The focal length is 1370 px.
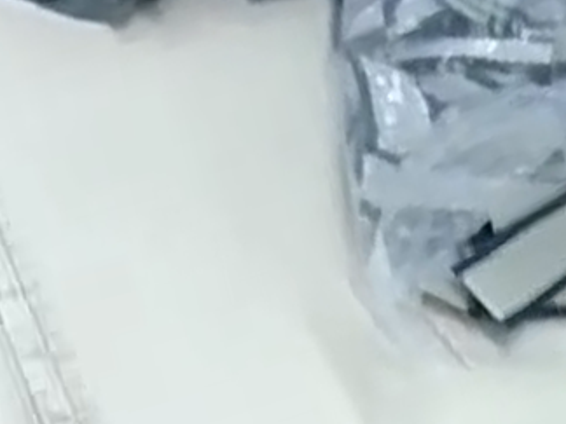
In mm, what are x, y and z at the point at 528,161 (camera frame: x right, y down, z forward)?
(79, -16, 433)

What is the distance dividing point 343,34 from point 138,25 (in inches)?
3.15

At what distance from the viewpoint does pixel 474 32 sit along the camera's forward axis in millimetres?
490

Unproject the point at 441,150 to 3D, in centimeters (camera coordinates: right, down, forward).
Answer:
(5.0, -1.9, 43.1)

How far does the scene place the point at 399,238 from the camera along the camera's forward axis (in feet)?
1.37

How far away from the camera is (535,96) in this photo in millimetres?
457

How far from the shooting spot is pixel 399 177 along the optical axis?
0.43 m

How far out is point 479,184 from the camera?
16.69 inches

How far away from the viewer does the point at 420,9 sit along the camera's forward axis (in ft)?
1.64

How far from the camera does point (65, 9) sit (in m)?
0.52

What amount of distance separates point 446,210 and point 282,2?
151 mm

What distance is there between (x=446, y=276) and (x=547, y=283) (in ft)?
0.10

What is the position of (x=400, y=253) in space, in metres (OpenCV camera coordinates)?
(0.036, 0.013, 0.415)

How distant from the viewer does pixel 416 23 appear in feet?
1.63

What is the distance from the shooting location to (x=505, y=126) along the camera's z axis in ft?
1.46
